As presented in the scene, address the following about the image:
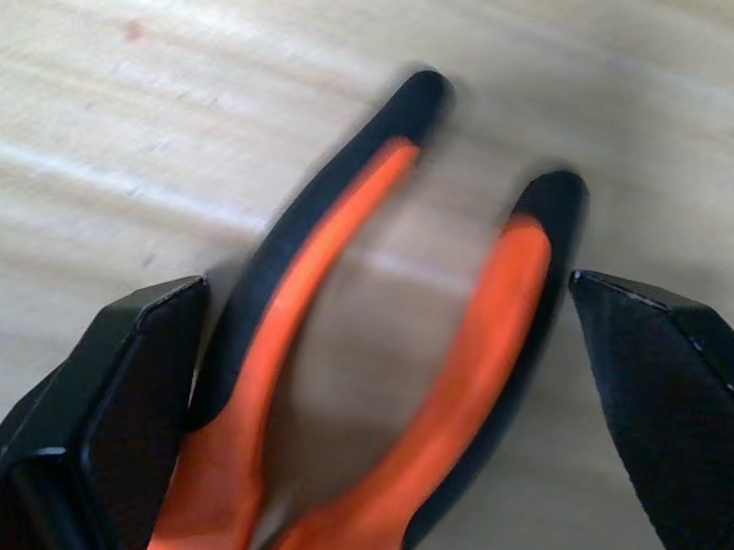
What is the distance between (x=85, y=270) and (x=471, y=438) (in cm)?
7.6

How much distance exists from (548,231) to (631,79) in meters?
0.052

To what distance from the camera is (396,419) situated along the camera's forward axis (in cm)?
10.0

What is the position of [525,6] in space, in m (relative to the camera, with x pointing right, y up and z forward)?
(0.038, 0.064, 0.126)

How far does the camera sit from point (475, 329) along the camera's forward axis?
0.324ft

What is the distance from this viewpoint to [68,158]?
9.9 centimetres

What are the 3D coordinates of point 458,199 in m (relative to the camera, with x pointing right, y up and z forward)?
(0.019, 0.016, 0.111)

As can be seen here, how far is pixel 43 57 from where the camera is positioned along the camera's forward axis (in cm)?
10.2

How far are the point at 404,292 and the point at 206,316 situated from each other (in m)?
0.038

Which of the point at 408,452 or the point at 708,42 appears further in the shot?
the point at 708,42

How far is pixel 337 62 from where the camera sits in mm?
113

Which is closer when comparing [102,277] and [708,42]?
[102,277]

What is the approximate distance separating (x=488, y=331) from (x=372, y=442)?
0.029 meters

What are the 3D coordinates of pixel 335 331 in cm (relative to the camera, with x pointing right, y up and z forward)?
(-0.6, -1.1, 10.2)

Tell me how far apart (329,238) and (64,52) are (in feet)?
0.220

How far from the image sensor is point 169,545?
0.081 metres

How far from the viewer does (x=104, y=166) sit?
100 millimetres

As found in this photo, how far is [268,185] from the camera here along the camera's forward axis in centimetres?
10.5

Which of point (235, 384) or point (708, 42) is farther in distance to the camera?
point (708, 42)

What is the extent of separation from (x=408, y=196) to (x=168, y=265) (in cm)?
5.0

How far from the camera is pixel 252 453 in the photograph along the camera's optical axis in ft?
0.272
